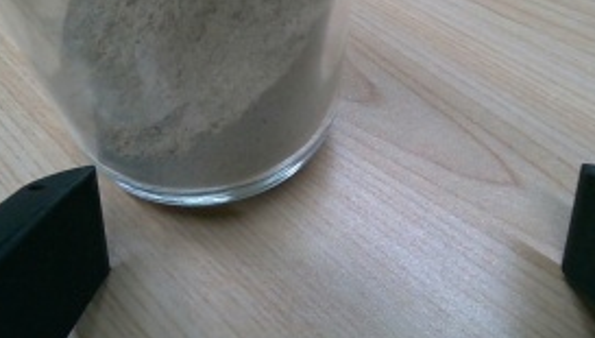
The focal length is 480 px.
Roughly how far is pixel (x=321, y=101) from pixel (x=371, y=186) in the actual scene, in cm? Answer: 3.3 cm.
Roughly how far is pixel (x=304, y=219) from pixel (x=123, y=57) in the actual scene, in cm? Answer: 6.9 cm.
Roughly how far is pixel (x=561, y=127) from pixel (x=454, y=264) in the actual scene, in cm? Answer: 6.7 cm.
